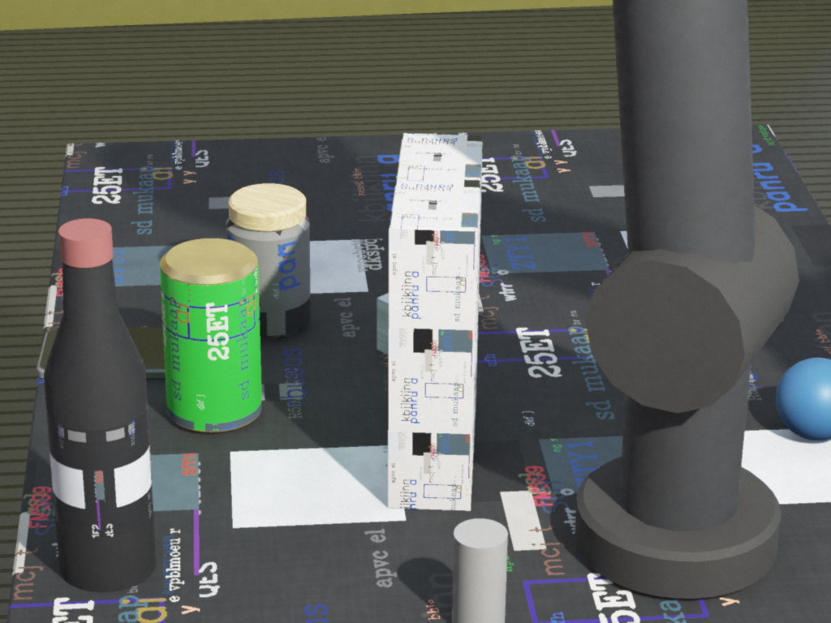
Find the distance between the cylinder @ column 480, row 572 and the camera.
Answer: The cylinder @ column 480, row 572 appears at a camera distance of 1.26 m.
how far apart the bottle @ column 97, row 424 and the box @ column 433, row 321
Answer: As the crow flies, the bottle @ column 97, row 424 to the box @ column 433, row 321 is 0.22 m.
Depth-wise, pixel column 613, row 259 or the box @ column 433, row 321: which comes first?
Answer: In the comparison between pixel column 613, row 259 and the box @ column 433, row 321, the closer to the camera is the box @ column 433, row 321.
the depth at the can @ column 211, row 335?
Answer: Along the camera's viewing axis, the can @ column 211, row 335 is 1.45 m out.
